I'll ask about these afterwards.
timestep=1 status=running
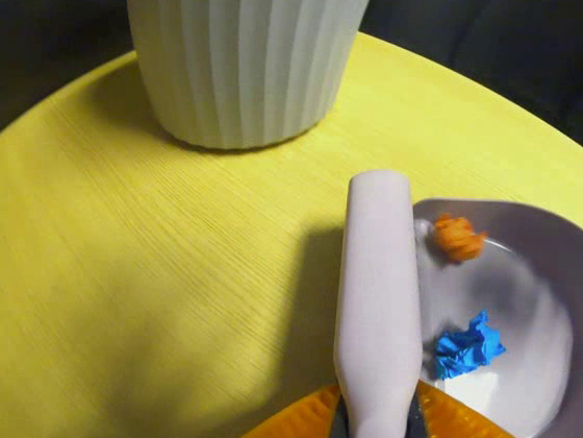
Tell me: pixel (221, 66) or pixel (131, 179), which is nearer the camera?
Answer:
pixel (221, 66)
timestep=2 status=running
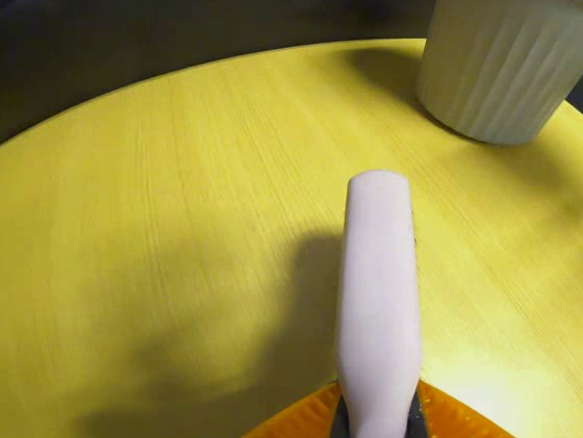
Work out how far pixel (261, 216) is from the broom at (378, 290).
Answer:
12 centimeters
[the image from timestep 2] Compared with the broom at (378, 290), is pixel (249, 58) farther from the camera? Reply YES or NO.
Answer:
YES
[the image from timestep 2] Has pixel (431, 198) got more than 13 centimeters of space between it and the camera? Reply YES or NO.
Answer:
YES
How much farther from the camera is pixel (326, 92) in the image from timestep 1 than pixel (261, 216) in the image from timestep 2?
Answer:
6 centimeters
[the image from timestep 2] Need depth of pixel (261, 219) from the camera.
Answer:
22 centimeters
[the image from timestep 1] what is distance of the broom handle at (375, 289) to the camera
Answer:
12 centimeters
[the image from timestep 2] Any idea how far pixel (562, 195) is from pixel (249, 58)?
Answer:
37 centimeters
